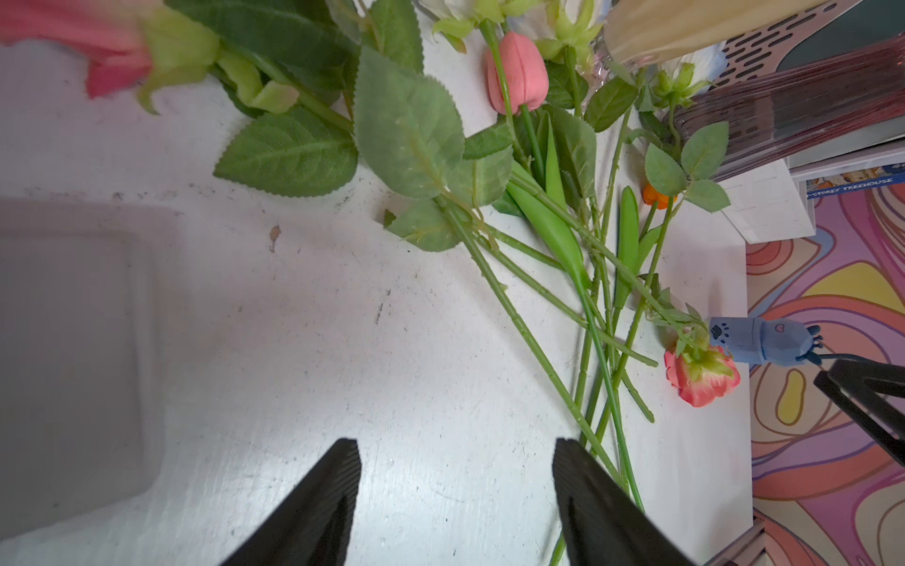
(1) What is the depth gap between the gripper fingertips and the green stem at x=454, y=220, along the approach direction only (inches)?
Solution: ~3.2 inches.
(2) In the camera's picture, would you move the gripper up or down to point at the green stem at x=454, y=220?
Solution: Up.
